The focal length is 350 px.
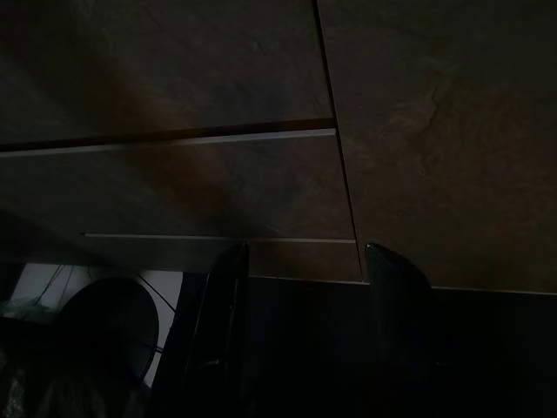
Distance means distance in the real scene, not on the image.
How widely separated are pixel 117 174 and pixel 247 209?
159 mm

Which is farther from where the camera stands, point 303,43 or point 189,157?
point 189,157

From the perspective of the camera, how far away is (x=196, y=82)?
250mm

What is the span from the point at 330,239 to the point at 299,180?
0.580 ft

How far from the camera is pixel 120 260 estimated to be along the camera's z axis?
32.79 inches

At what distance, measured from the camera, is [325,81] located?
234 millimetres

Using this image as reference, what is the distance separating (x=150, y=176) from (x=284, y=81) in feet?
0.73

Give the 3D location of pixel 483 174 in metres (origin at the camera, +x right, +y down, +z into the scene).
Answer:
(0.183, -0.028, 0.308)

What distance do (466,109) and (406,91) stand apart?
0.04 meters

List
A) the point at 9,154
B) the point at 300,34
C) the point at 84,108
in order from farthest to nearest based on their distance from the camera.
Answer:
1. the point at 9,154
2. the point at 84,108
3. the point at 300,34

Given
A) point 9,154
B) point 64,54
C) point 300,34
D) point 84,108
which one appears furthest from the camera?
point 9,154

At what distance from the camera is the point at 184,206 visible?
0.47 metres

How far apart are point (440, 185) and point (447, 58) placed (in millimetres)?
156

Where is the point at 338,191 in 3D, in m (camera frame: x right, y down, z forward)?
(0.064, -0.016, 0.372)

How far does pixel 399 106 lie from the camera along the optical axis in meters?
0.24

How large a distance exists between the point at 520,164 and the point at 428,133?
0.296 ft

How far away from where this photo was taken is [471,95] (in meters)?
0.23

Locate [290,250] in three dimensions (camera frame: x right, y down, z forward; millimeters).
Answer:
(21, 74, 583)

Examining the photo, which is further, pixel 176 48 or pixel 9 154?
pixel 9 154

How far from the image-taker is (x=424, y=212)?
39.1 cm

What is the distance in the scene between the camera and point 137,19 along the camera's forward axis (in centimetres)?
20.9

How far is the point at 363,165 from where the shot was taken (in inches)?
12.54

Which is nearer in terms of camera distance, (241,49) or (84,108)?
(241,49)
